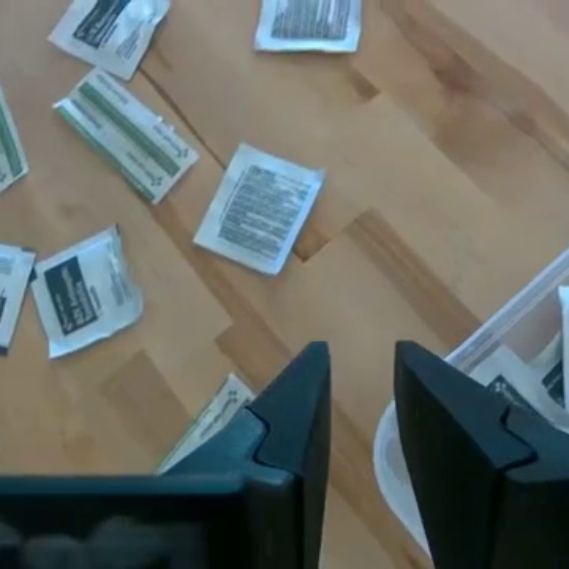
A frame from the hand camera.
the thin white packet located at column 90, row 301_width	5.2 cm.
